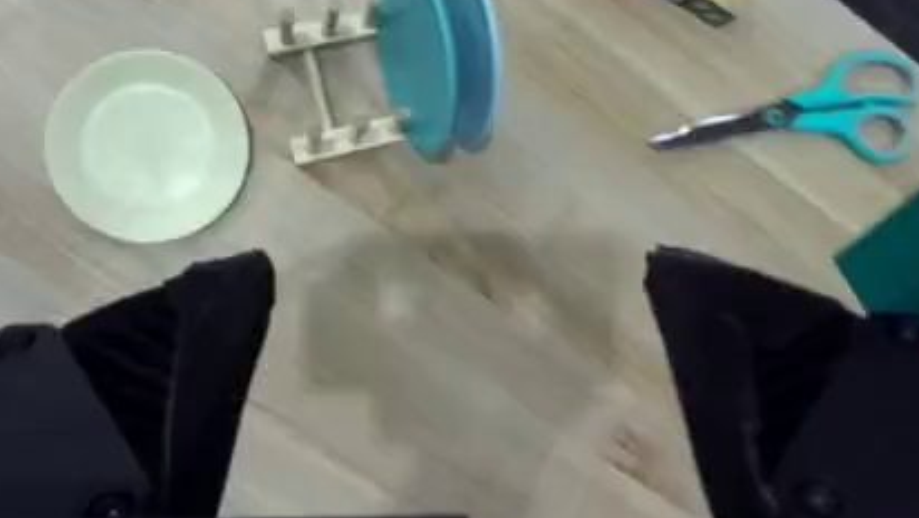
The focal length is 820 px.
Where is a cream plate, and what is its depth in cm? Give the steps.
Location: (146, 130)
Endpoints: (45, 146), (248, 146)
Apparent size = 248 − 45 = 203 px
Physical size ≈ 11.5 cm
Depth = focal length × physical size ÷ apparent size = 820 × 11.5 ÷ 203 = 46.5 cm
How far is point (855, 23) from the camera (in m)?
0.584
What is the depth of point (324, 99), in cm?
50.3
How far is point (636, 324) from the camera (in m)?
0.544
